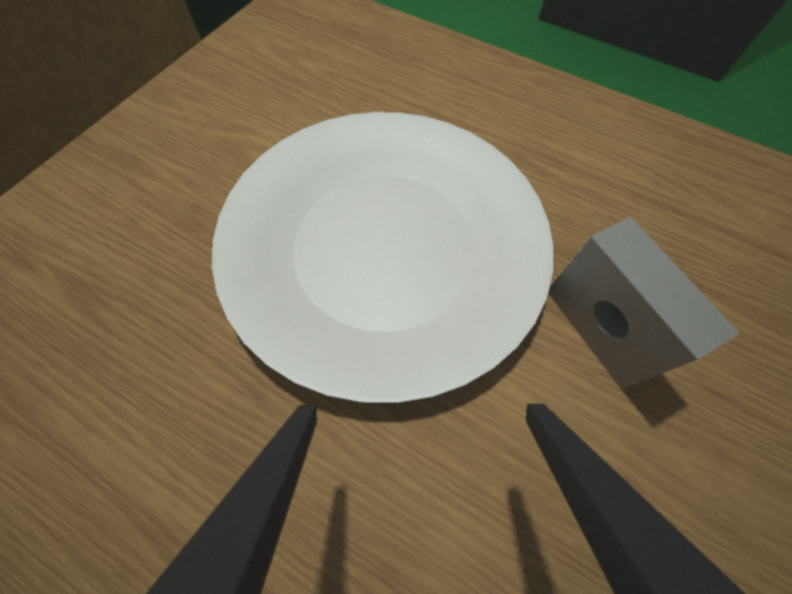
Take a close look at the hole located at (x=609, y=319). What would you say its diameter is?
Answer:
25 mm.
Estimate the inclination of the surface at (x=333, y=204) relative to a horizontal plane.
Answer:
0 deg.
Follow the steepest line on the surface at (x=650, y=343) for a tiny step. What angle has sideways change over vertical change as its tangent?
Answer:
0 deg.
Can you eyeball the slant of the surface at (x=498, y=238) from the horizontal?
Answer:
21 deg.
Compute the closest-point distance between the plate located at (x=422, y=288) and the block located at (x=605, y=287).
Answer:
4 mm.
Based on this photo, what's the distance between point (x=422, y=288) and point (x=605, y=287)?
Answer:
111 mm.
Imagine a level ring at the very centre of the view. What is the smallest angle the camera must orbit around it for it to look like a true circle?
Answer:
25 deg.
